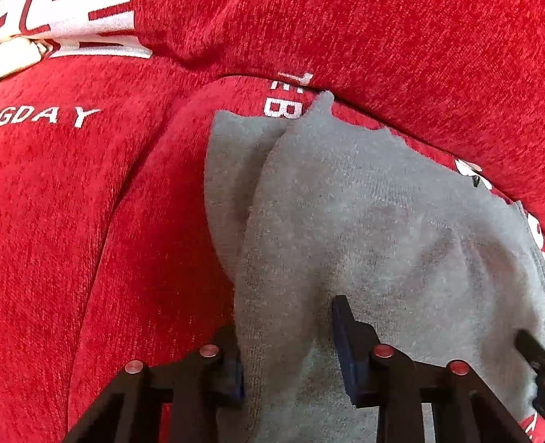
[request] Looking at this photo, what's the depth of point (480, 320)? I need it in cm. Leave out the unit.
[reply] 13.5
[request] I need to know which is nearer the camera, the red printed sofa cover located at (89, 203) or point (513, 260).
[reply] red printed sofa cover located at (89, 203)
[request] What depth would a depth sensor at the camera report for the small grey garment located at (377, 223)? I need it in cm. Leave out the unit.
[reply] 15.4
